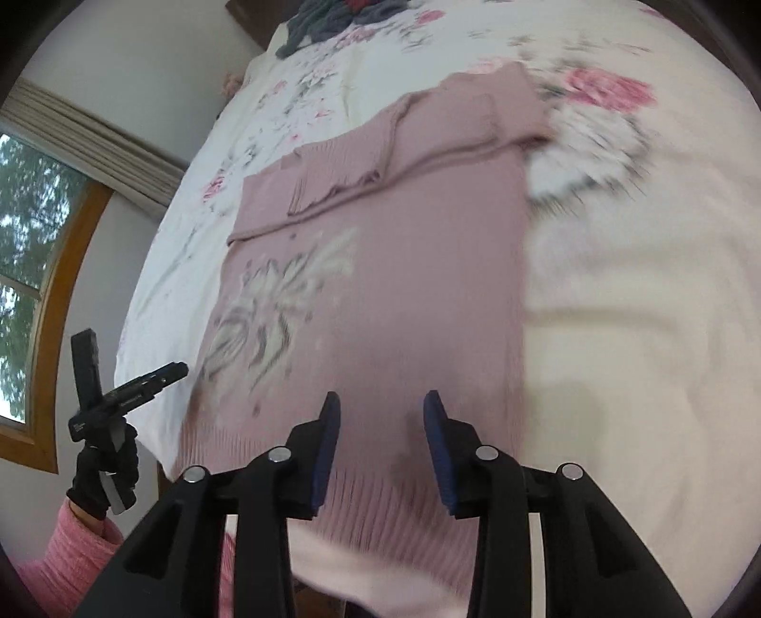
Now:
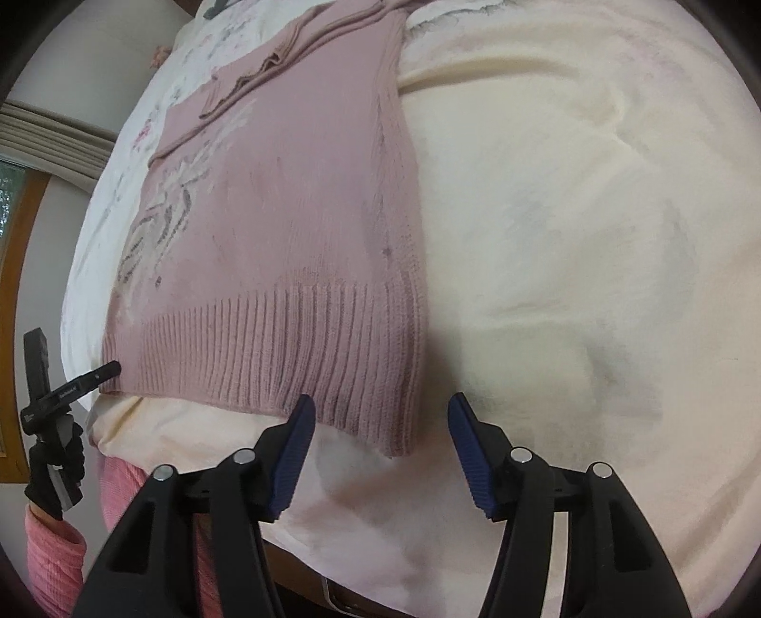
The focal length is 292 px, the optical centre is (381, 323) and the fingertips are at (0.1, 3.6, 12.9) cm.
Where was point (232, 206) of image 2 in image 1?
[345, 385]
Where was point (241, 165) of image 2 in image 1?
[351, 336]
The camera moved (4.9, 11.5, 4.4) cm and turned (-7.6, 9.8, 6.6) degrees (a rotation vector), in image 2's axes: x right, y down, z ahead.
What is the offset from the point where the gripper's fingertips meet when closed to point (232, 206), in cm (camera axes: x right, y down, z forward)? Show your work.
Match in image 1: (345, 385)
Lens distortion: too large to triangulate
Estimated depth ~ 18.9 cm
Right of the camera ~ -11.3 cm
Down from the camera ~ -8.9 cm
Offset = (right, down, depth) - fingertips = (-11.3, -8.9, 18.9) - (0.1, 3.6, 12.9) = (-11.4, -12.5, 6.0) cm
Would the fingertips close on that exact spot? no
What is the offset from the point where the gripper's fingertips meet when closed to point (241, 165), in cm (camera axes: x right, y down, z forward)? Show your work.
Match in image 1: (351, 336)
Lens distortion: too large to triangulate
Estimated depth ~ 19.5 cm
Right of the camera ~ -11.6 cm
Down from the camera ~ -13.0 cm
Offset = (right, down, depth) - fingertips = (-11.6, -13.0, 19.5) - (0.1, 3.6, 12.9) = (-11.7, -16.6, 6.6) cm
Would the fingertips close on that exact spot? no
